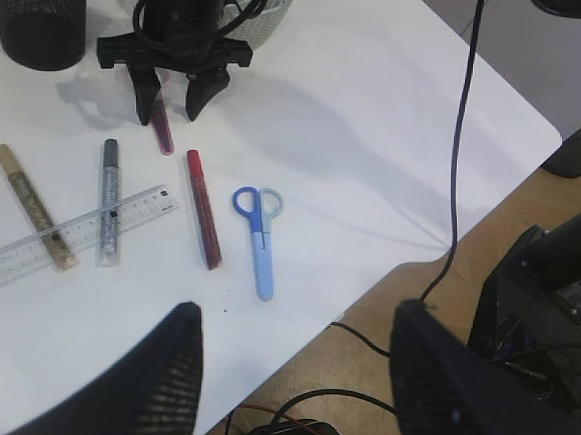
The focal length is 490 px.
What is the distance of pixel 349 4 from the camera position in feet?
2.453

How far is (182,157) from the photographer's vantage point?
500mm

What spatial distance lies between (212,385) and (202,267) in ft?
0.337

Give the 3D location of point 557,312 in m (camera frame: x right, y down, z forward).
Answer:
(0.286, 0.102, 0.535)

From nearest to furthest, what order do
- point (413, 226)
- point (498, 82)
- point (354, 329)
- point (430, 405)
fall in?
point (430, 405) < point (413, 226) < point (498, 82) < point (354, 329)

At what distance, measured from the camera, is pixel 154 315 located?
413mm

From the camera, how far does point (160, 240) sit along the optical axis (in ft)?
1.467

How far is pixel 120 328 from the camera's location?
1.306 feet

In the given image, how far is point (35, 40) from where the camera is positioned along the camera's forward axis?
1.520 feet

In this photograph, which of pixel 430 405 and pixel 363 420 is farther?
pixel 363 420

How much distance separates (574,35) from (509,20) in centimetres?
16.1

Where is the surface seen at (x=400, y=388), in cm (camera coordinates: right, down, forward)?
(2.5, 3.8, 11.2)

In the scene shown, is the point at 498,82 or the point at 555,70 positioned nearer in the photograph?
the point at 498,82

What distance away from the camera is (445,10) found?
1.348m

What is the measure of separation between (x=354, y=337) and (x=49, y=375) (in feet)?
3.583

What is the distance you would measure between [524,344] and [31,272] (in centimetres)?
47.0

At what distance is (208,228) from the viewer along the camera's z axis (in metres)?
0.460

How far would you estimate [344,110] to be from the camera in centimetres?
62.4

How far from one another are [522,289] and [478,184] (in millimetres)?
158

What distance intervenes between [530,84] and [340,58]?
0.827m

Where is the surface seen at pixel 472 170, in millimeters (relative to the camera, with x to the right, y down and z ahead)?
(241, -63, 657)

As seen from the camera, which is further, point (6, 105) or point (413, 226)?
point (413, 226)

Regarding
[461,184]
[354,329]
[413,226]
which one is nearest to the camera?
[413,226]
